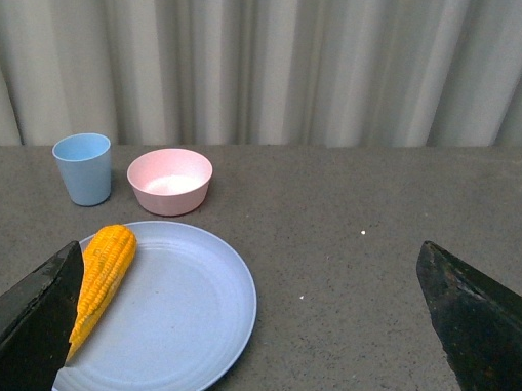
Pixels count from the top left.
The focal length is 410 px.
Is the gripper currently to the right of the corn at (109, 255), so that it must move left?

Yep

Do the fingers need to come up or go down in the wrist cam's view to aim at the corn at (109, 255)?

Down

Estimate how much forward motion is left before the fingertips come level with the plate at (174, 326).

Around 0.187 m

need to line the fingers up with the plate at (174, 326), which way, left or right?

Left

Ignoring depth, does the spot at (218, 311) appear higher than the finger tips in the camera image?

Nope

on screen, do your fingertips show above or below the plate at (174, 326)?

Above

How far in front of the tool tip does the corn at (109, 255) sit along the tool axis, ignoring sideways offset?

Around 0.243 m

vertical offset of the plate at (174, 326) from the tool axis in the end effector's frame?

Down: 0.270 m

